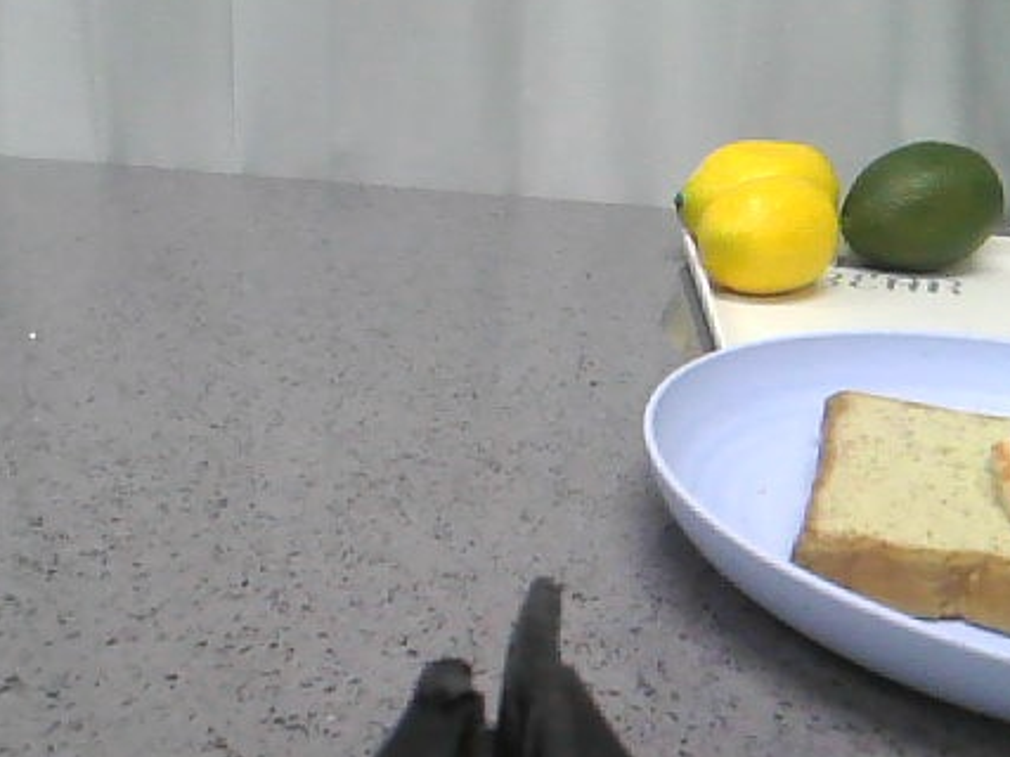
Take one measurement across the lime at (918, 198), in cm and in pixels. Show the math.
Physical size ≈ 6.6 cm
Endpoints: (901, 147), (941, 266)
Apparent size = √((941 − 901)² + (266 − 147)²) = 126 px
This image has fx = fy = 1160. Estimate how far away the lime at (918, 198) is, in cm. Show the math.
Distance = focal length × physical size / apparent size = 1160 × 6.6 / 126 = 60.8 cm
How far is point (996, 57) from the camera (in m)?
0.716
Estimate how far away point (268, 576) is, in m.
0.304
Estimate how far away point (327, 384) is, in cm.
43.3
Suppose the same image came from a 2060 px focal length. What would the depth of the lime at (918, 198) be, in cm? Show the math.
Distance = focal length × physical size / apparent size = 2060 × 6.6 / 126 = 107.9 cm
